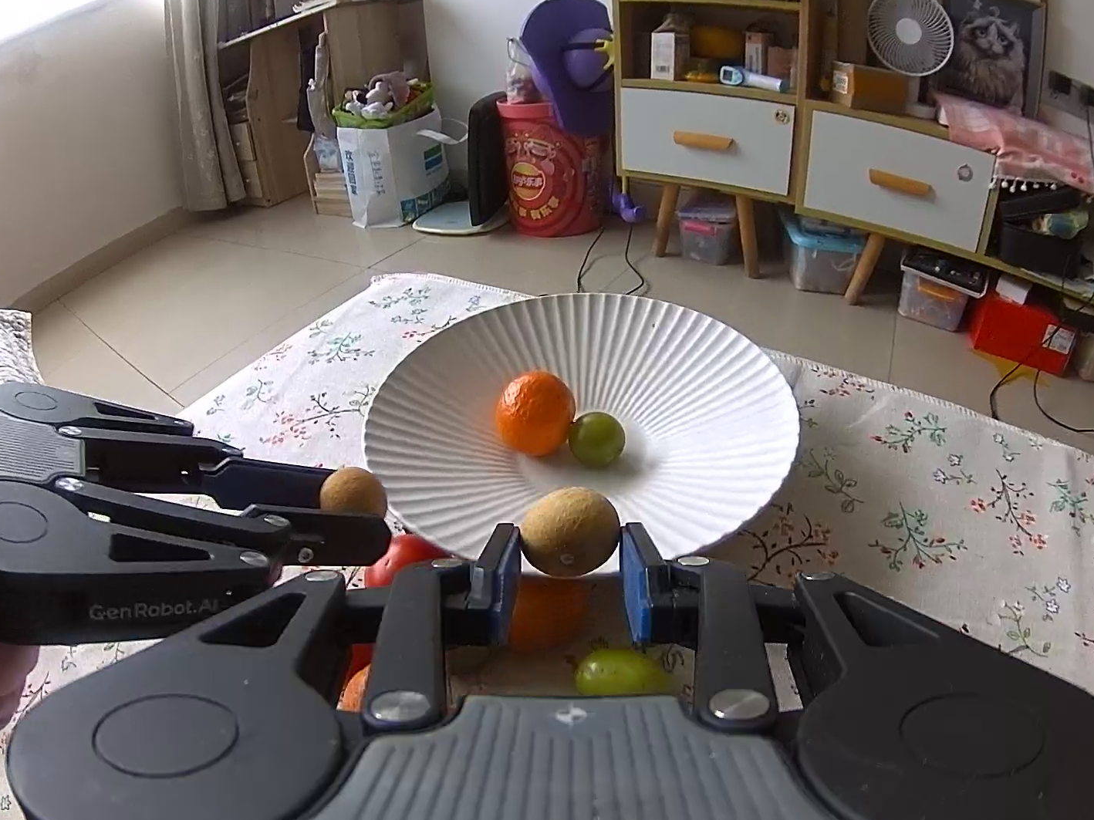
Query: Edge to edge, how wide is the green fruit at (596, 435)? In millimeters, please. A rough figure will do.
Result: 26mm
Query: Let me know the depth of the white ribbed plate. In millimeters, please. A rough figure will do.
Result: 282mm
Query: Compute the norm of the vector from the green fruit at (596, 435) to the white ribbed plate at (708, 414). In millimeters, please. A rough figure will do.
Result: 59mm
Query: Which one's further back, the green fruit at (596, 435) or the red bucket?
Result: The red bucket
